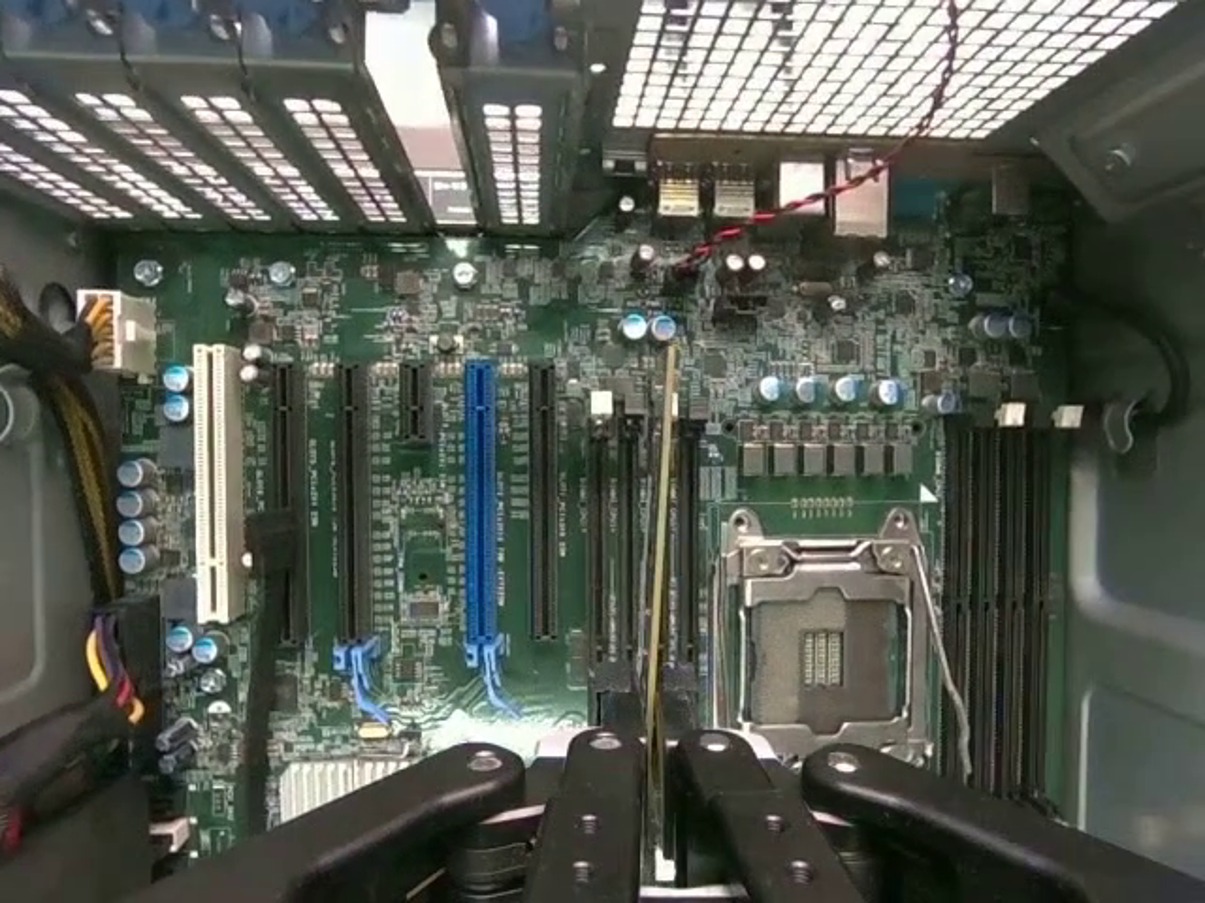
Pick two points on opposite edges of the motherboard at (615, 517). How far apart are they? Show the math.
Actual size ≈ 27.4 cm
Edges: (127, 548), (948, 496)
Size in the image = √((948 − 127)² + (548 − 496)²) = 823 px
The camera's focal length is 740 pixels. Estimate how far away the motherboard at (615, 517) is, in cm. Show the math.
Distance = focal length × actual size ÷ size in the image = 740 × 27.4 ÷ 823 = 24.6 cm
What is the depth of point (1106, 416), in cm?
24.6
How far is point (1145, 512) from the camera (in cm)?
23.8
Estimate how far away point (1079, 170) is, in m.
0.205
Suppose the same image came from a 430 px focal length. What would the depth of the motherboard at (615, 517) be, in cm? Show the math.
Distance = focal length × actual size ÷ size in the image = 430 × 27.4 ÷ 823 = 14.3 cm
